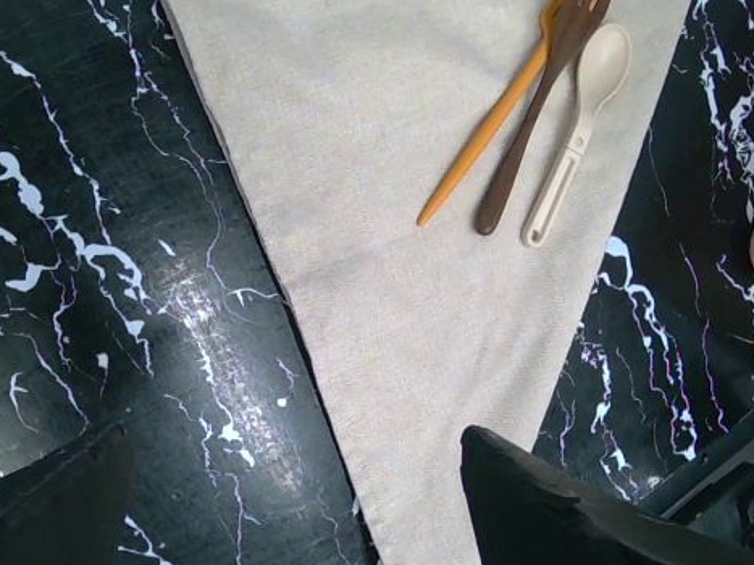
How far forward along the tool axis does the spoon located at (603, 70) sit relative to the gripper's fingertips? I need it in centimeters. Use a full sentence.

Moving straight along its axis, the tool tip reaches the level of the spoon located at (603, 70) after 27.4 cm.

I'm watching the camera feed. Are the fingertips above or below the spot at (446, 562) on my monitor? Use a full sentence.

In the image, the fingertips are above the spot at (446, 562).

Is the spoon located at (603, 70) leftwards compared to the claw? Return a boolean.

false

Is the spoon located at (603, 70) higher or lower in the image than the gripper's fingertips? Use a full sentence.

In the image, the spoon located at (603, 70) appears higher than the gripper's fingertips.

